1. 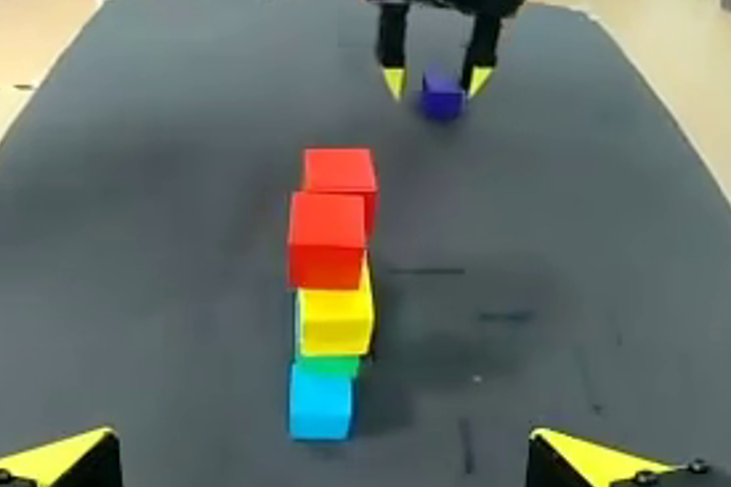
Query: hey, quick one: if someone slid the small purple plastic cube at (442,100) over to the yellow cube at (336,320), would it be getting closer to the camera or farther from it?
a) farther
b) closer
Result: b
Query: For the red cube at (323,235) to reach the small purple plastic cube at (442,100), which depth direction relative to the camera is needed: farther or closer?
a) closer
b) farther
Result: b
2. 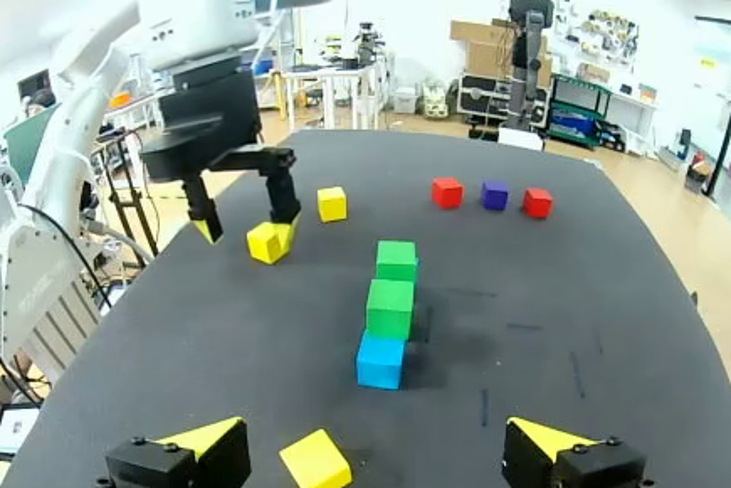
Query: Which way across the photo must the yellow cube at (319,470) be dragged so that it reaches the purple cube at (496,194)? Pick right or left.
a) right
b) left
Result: a
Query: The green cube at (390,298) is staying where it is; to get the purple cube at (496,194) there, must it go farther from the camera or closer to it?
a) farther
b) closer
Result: b
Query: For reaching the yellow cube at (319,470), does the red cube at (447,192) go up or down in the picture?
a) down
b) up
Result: a
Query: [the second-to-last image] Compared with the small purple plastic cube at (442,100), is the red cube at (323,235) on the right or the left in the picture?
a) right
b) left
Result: b
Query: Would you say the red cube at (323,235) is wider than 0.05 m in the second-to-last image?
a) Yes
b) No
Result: b
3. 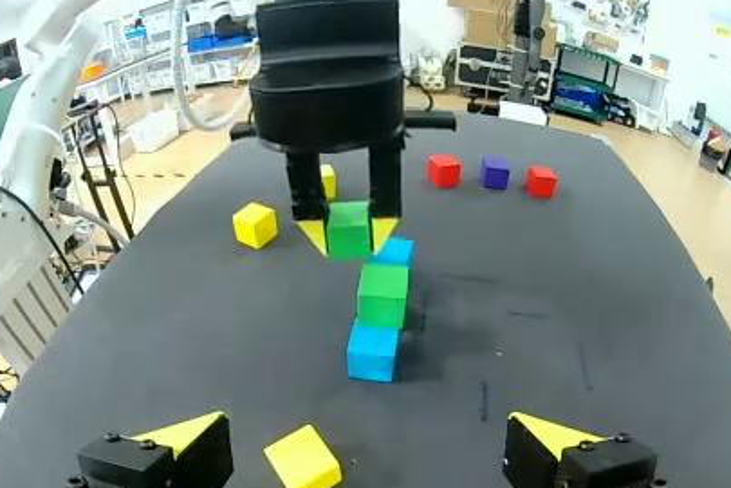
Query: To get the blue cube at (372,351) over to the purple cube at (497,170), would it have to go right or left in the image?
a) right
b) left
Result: a
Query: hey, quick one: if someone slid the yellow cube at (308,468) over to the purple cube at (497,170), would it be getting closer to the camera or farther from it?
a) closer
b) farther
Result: b
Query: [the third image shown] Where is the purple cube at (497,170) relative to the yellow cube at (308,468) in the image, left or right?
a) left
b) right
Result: b
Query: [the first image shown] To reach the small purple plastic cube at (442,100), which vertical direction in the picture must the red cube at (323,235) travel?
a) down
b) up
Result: b
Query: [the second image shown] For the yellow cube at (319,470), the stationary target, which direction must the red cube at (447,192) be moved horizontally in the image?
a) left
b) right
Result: a
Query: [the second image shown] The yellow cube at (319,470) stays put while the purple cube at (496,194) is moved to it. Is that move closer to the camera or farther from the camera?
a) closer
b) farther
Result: a
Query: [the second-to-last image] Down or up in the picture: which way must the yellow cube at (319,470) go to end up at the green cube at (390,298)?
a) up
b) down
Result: a
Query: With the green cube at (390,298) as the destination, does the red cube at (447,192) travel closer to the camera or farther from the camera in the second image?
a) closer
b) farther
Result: a
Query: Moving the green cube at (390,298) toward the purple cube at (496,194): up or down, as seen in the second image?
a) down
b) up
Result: b
